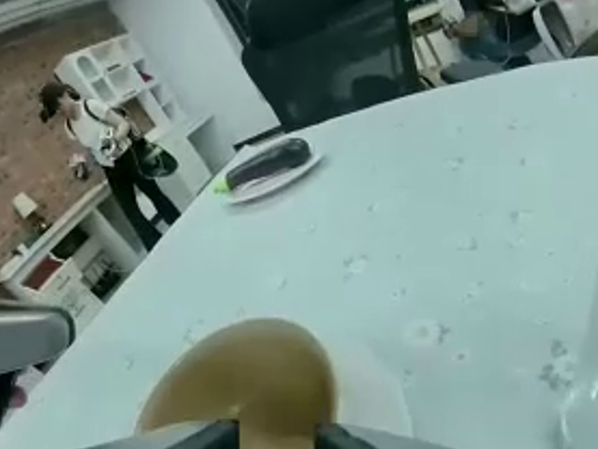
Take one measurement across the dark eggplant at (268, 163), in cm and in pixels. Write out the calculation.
Physical span ≈ 13.8 cm
Endpoints: (227, 185), (308, 144)
Apparent span = √((308 - 227)² + (185 - 144)²) = 91 px
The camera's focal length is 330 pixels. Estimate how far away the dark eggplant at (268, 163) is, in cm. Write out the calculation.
Distance from the camera = focal length · physical span / apparent span = 330 · 13.8 / 91 = 50.0 cm
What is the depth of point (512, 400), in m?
0.132
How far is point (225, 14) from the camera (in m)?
3.084
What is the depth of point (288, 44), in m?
0.850
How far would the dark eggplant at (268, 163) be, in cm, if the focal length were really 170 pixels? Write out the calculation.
Distance from the camera = focal length · physical span / apparent span = 170 · 13.8 / 91 = 25.8 cm
